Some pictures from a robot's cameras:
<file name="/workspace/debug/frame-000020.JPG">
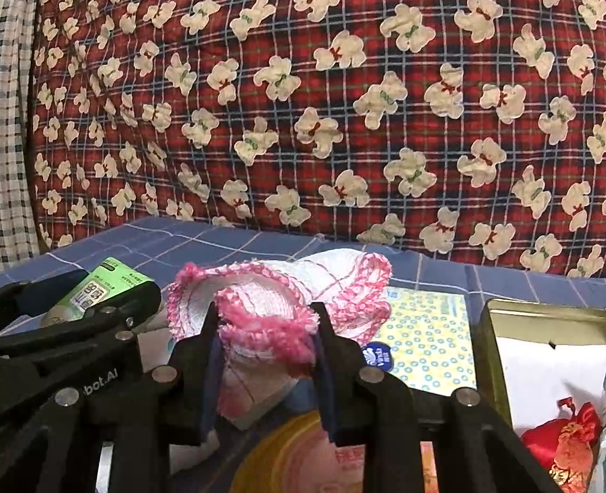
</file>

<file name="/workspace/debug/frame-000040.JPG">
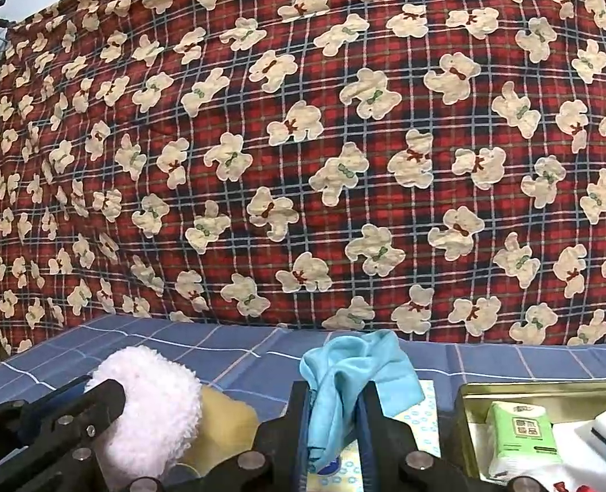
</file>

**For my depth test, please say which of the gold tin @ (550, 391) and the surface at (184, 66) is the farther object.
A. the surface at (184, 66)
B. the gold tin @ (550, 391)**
A. the surface at (184, 66)

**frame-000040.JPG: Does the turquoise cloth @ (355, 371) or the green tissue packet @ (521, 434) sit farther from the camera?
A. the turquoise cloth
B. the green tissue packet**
B. the green tissue packet

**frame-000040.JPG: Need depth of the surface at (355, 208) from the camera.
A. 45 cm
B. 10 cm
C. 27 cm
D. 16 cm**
A. 45 cm

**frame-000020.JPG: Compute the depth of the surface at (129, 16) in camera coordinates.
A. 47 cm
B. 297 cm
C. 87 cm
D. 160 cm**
A. 47 cm

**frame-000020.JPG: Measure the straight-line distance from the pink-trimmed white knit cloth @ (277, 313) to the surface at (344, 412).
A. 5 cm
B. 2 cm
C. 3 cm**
A. 5 cm

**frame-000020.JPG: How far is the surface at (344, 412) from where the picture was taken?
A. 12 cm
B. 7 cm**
B. 7 cm

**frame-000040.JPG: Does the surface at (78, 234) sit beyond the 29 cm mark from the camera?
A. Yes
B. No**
A. Yes

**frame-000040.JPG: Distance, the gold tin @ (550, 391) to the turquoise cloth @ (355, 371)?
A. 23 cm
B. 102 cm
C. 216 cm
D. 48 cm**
A. 23 cm

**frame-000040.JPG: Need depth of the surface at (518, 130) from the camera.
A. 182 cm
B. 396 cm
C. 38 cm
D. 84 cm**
C. 38 cm

